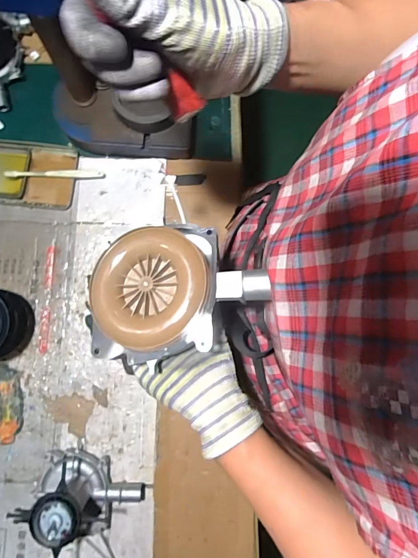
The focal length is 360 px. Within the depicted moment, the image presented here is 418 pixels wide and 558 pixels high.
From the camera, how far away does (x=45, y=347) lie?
1.972 ft

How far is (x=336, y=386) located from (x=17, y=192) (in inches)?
24.84

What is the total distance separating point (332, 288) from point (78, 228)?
52.7 cm

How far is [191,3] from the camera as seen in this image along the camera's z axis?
18.6 centimetres

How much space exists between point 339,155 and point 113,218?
19.02 inches

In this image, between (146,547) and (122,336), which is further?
(146,547)

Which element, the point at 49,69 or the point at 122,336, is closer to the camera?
the point at 122,336

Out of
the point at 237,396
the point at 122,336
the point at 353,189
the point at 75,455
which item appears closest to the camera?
the point at 353,189

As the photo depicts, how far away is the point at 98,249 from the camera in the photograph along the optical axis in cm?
61.3

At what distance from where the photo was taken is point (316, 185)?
23.2 cm

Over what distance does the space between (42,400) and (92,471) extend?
135mm

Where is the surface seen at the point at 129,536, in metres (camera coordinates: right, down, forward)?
(-0.127, 0.388, 0.589)

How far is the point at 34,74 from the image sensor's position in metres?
0.643

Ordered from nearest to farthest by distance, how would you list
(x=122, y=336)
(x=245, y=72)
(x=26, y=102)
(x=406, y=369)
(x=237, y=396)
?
(x=406, y=369) → (x=245, y=72) → (x=122, y=336) → (x=237, y=396) → (x=26, y=102)

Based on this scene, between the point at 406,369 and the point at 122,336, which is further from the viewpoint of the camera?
the point at 122,336

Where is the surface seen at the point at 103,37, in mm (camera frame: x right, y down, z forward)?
(-62, -142, 190)

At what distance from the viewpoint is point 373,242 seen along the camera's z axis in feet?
0.586

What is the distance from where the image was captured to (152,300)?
283 mm

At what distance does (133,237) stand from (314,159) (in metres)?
0.152

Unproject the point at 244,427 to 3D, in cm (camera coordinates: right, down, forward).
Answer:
(2.5, 11.1, 29.1)

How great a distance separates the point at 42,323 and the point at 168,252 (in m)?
0.415

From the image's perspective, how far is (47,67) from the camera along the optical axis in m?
0.647

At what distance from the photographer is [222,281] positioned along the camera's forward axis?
28.2 centimetres
